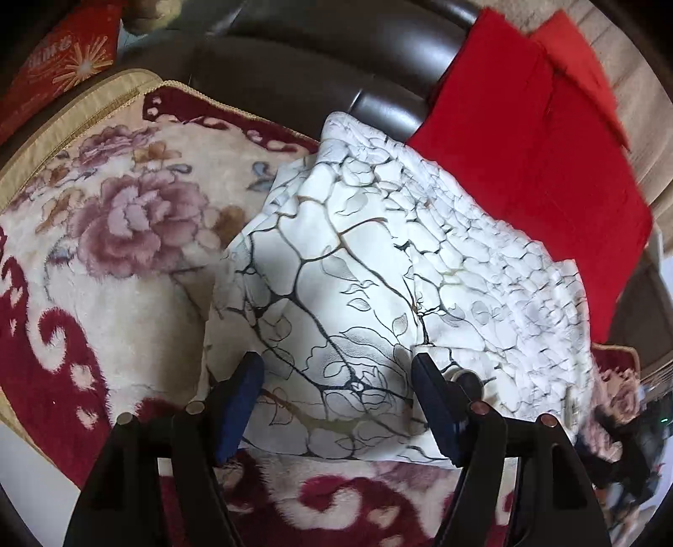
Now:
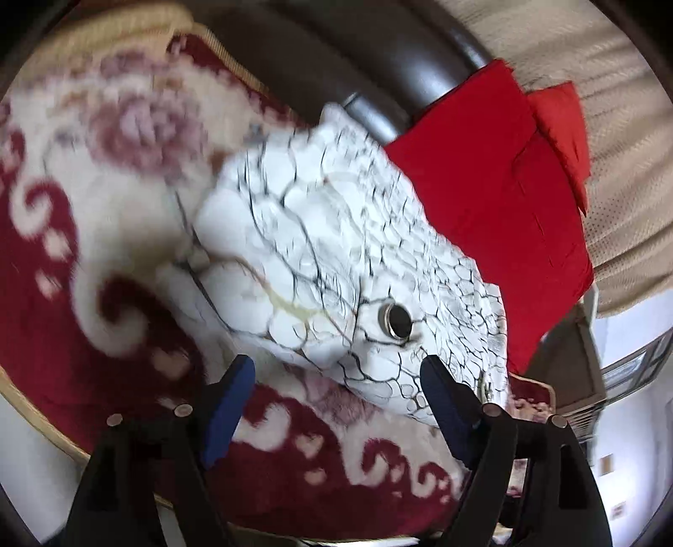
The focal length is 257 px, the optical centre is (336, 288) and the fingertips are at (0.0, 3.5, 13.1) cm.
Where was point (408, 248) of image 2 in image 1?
[470, 265]
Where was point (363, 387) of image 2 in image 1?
[434, 463]
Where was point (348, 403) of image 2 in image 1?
[422, 469]
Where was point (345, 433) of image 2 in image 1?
[421, 498]
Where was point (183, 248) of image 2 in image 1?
[204, 355]
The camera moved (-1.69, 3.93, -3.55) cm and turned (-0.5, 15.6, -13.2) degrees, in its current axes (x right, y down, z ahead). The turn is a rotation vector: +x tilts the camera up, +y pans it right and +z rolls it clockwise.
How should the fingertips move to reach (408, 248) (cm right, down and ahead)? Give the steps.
In image 1: (470, 265)
Lens distortion: significant, but it mostly cancels in the depth
Corrected for the turn = (470, 265) rotated by (0.5, -15.6, 13.2) degrees = (393, 286)
Parallax in y = 286 - 248 = 38 px
Pixels from centre = 286 - 288 = -2 px
Depth = (focal length × move down - pixels from centre × move ahead) / parallax = (257 × 3.93 - (-2) × (-3.55)) / 38 = (1010.01 - 7.1) / 38 = 1002.91 / 38 = 26.4 cm
Right of the camera ≈ 7.6 cm
Down from the camera ≈ -4.2 cm
Offset = (right, down, depth) - fingertips = (7.6, -4.2, 26.4) - (0.0, 3.5, 13.1) = (7.6, -7.7, 13.3) cm
Would closing now pinch that exact spot? no
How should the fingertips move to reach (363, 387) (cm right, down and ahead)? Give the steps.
In image 1: (434, 463)
Lens distortion: too large to triangulate
Depth by eye ≈ 17.3 cm
Right of the camera ≈ 1.9 cm
Down from the camera ≈ 7.1 cm
Offset = (right, down, depth) - fingertips = (1.9, 7.1, 17.3) - (0.0, 3.5, 13.1) = (1.9, 3.6, 4.2) cm
Would closing now pinch that exact spot? no
